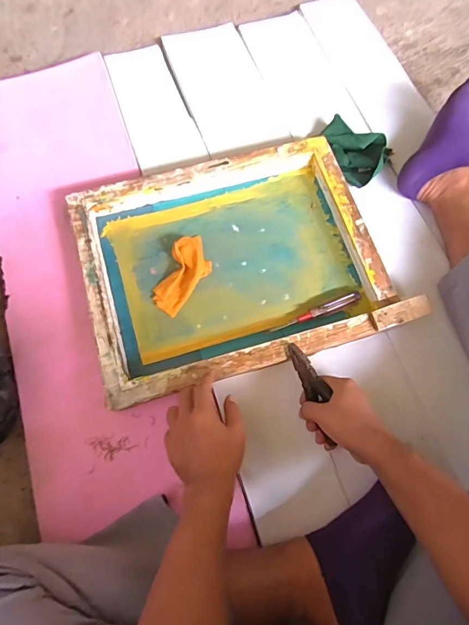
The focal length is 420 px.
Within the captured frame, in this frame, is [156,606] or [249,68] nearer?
[156,606]

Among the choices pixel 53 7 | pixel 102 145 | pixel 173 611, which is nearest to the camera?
pixel 173 611

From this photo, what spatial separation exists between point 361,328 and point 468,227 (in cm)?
23.2

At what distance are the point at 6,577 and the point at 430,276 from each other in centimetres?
68.8

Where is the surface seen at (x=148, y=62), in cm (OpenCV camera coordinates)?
(-17.1, -49.7, 79.7)

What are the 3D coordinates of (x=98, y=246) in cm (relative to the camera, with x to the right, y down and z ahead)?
(-22.1, -10.7, 66.7)

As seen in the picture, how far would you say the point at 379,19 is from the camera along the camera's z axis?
0.854 meters

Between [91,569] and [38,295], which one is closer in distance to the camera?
[91,569]

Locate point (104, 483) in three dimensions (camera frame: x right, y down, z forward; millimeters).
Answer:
(-181, 237, 591)

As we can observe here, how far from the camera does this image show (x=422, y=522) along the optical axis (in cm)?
43.8

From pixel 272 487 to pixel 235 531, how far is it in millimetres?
76

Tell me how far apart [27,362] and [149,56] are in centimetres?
62.6

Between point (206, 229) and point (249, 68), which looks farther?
point (249, 68)

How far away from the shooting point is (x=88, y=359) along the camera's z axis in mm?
647

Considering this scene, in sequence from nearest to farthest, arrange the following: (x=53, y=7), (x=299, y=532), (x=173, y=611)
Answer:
(x=173, y=611), (x=299, y=532), (x=53, y=7)

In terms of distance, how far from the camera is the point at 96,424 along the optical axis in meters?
0.619

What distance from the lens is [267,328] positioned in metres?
0.656

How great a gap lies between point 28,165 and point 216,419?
0.565 m

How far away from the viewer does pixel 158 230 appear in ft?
2.321

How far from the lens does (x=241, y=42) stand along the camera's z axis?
0.813 m

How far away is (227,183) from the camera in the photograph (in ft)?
2.286

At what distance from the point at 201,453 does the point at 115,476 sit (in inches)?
6.50

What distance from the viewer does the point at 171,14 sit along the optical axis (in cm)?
83.8
